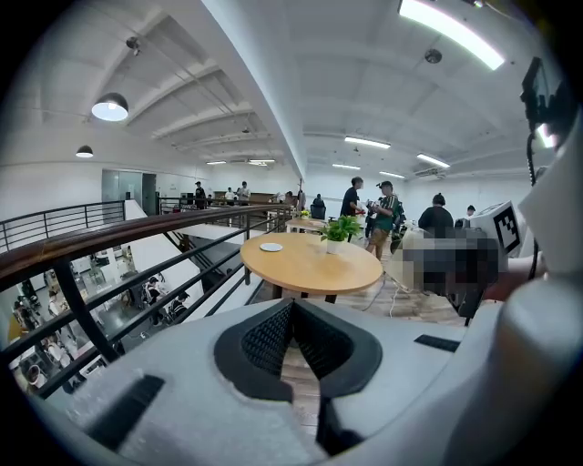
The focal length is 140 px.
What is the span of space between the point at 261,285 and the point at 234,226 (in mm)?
3080

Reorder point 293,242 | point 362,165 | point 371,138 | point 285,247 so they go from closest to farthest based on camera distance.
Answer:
1. point 285,247
2. point 293,242
3. point 371,138
4. point 362,165

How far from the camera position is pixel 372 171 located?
6.00 m

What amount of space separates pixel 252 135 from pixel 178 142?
3564mm

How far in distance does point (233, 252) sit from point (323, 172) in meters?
6.41

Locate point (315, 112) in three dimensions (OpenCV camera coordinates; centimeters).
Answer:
(64.9, -322.2, 297.3)

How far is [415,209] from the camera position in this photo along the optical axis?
507.9 centimetres

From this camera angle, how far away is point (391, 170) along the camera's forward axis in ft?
18.68

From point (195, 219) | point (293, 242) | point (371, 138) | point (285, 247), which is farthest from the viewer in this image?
point (371, 138)

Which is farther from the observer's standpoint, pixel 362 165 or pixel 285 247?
pixel 362 165

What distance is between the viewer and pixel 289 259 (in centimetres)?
78.0

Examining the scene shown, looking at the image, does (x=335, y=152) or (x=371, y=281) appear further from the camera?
(x=335, y=152)

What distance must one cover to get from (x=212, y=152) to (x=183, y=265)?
5.79 metres

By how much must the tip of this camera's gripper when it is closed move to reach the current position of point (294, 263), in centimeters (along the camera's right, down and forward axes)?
(1.0, 11.6, 62.5)

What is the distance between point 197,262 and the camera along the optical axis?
188.81 inches

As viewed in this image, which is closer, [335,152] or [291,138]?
[291,138]

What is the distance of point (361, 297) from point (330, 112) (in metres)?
4.23

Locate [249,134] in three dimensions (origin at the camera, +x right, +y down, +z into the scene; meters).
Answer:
(-1.492, -3.477, 4.157)

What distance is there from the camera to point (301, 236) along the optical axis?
4.408 feet

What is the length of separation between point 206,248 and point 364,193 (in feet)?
23.54

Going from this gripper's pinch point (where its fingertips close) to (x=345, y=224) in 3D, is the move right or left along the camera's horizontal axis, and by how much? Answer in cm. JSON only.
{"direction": "right", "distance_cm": 35.6}

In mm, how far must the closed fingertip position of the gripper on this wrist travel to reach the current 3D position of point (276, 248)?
816

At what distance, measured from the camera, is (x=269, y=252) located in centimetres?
85.1

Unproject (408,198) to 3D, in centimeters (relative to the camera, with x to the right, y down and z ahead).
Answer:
(585.9, -167.9, 557.7)

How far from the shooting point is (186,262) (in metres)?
2.76

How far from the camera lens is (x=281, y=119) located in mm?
1656

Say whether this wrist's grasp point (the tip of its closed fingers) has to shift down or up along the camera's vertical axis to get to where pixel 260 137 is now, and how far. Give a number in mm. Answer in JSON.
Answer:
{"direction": "up", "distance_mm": 3424}
